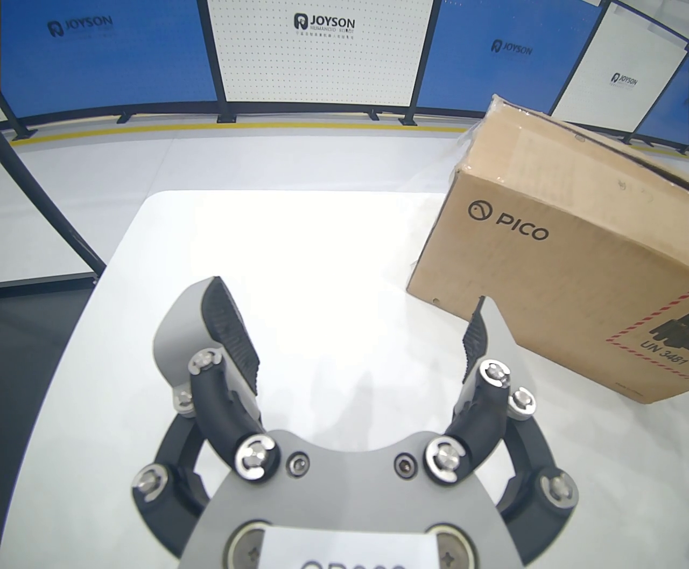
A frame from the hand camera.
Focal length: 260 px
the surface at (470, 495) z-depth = 5.3 cm
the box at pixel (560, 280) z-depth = 21.4 cm
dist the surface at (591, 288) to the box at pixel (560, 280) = 2.4 cm
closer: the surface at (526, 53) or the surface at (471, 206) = the surface at (471, 206)
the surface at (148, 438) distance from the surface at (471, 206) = 32.6 cm
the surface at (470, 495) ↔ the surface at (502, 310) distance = 24.9 cm
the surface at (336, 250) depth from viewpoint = 35.4 cm
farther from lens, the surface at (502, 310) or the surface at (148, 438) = the surface at (502, 310)
